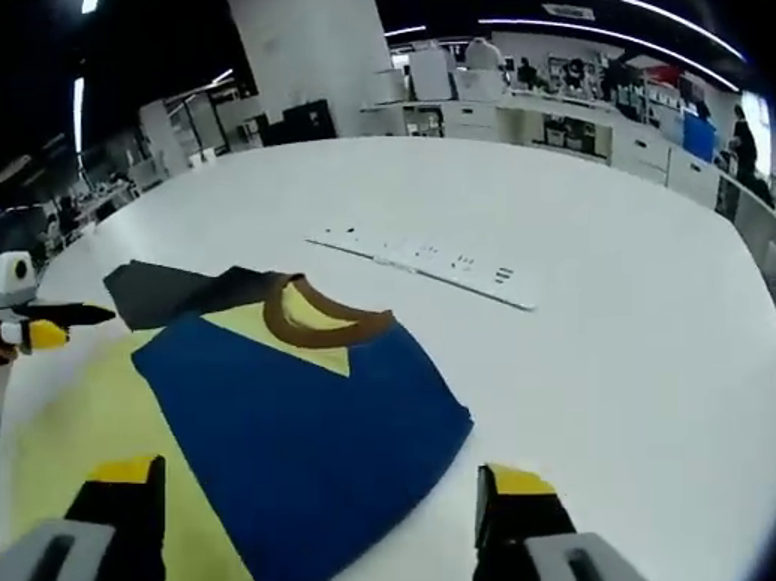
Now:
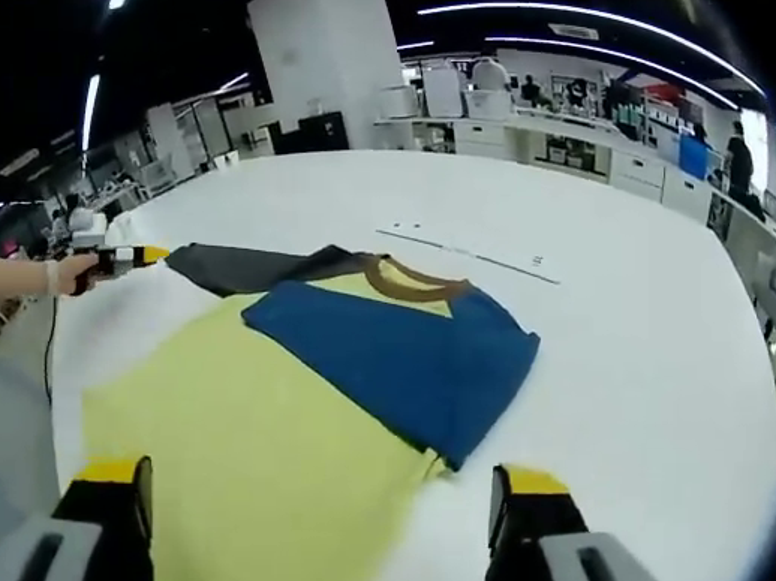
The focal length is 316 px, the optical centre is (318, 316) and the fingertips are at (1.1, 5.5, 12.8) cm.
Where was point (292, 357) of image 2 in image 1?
[161, 415]
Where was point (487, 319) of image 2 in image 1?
[398, 379]
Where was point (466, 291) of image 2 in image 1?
[383, 330]
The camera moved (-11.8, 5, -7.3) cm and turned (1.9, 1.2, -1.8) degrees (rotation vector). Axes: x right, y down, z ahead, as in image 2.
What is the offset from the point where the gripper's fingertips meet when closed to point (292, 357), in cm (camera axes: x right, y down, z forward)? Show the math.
In image 1: (161, 415)
Lens distortion: too large to triangulate
Estimated depth ~ 30.8 cm
Right of the camera = (x - centre x) * depth / focal length = (292 - 318) * 30.8 / 316 = -2.5 cm
Down from the camera = (y - centre y) * depth / focal length = (357 - 316) * 30.8 / 316 = 4.0 cm
From the fingertips = (right, down, depth) - fingertips = (-2.5, 4.0, 30.8) - (1.1, 5.5, 12.8) = (-3.6, -1.5, 18.0) cm
Between the fingers? no
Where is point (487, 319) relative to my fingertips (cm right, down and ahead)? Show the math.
In image 1: (398, 379)
Lens distortion: too large to triangulate
Estimated depth ~ 28.1 cm
Right of the camera ~ 16.7 cm
Down from the camera ~ 0.3 cm
From the fingertips = (right, down, depth) - fingertips = (16.7, 0.3, 28.1) - (1.1, 5.5, 12.8) = (15.6, -5.2, 15.3) cm
Between the fingers? no
